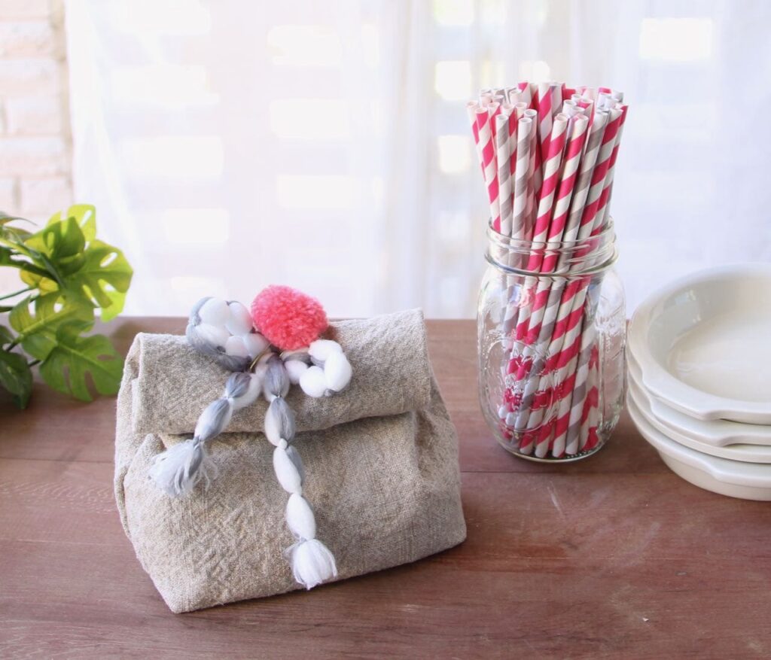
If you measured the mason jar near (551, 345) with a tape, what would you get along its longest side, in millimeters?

123 millimeters

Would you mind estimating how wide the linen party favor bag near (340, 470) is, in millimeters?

172 millimeters

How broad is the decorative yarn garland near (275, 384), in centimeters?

10.3 centimeters

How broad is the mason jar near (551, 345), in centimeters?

8.0 centimeters

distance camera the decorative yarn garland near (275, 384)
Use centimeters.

65.6 centimeters

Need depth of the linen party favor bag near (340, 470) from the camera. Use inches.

26.5 inches

